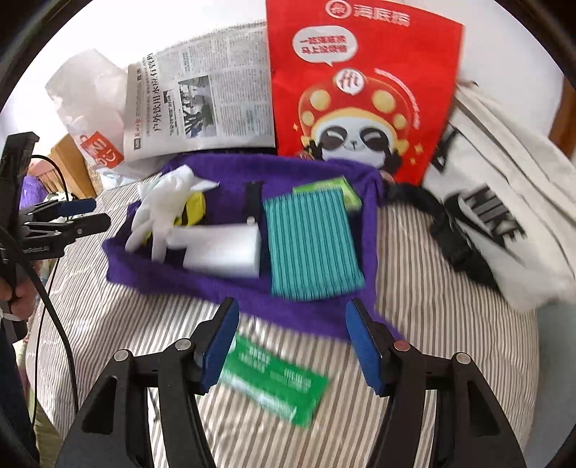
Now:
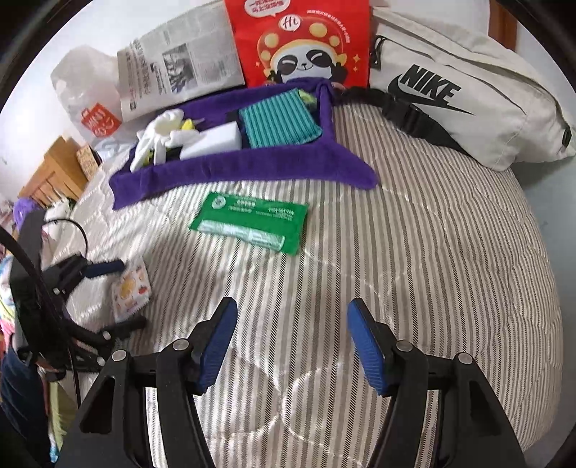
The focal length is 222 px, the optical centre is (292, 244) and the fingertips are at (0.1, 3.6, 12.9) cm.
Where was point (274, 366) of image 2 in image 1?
out of view
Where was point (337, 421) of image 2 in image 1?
out of view
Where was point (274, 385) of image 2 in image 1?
out of view
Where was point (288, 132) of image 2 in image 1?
[322, 273]
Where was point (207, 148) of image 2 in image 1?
[217, 265]
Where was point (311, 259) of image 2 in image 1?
[319, 432]
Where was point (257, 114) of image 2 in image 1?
[286, 218]
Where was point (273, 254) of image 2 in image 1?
[282, 420]
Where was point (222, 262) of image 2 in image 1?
[230, 414]
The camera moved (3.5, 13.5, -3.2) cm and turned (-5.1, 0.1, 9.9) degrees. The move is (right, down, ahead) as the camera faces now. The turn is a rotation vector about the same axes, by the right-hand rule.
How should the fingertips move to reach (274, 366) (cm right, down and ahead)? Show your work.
Match in image 1: out of view, so can't triangulate
Depth ≈ 15.0 cm
Right of the camera ≈ -1.3 cm
Down from the camera ≈ 9.2 cm
From the fingertips = (right, down, depth) - fingertips = (-1.3, 9.2, 15.0) - (0.1, 3.6, 12.9) = (-1.4, 5.6, 2.1) cm
Between the fingers? no
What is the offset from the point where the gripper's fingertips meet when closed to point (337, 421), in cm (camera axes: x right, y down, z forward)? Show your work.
Match in image 1: out of view, so can't triangulate
Depth ≈ 12.2 cm
Right of the camera ≈ 3.3 cm
Down from the camera ≈ 12.9 cm
From the fingertips = (right, down, depth) - fingertips = (3.3, 12.9, 12.2) - (0.1, 3.6, 12.9) = (3.2, 9.3, -0.7) cm
Between the fingers? no
